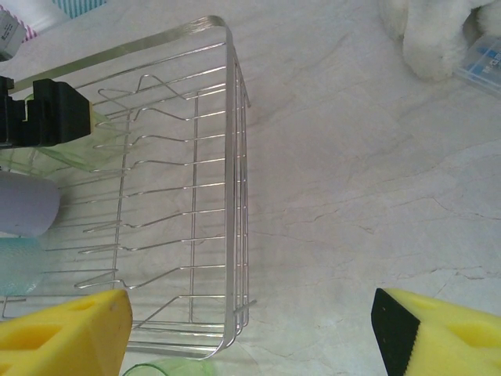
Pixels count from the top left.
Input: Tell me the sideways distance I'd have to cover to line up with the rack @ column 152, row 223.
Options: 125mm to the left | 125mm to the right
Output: 125mm to the left
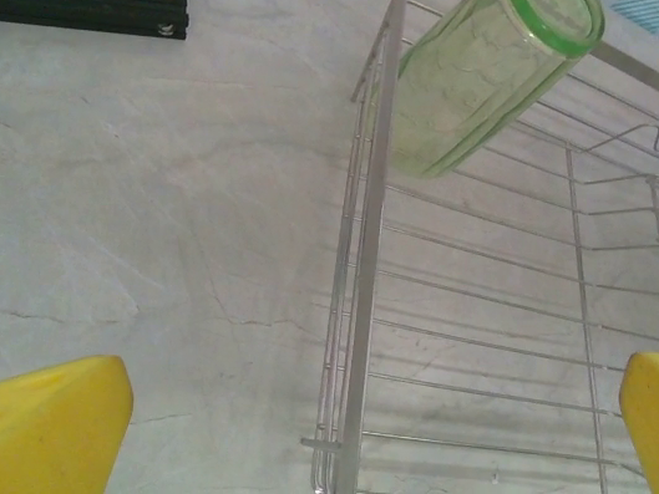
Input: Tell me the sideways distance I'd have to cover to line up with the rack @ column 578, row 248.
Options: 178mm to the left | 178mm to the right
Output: 178mm to the right
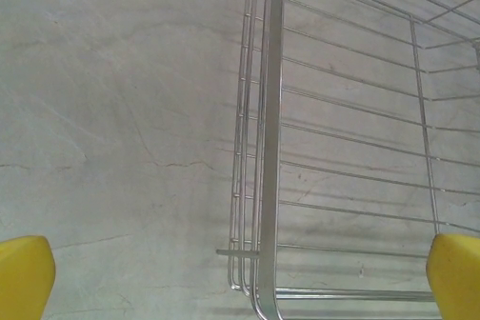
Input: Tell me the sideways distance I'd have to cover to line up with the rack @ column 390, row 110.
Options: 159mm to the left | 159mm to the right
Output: 159mm to the right
